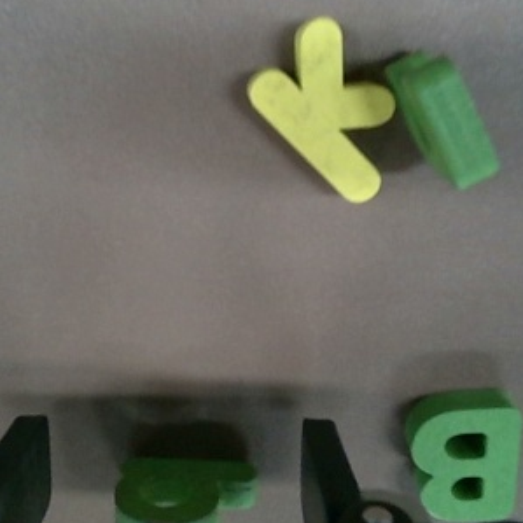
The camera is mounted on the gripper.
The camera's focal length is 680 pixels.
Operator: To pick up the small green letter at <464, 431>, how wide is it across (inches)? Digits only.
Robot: 1
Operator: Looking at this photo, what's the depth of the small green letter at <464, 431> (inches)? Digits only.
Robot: 6
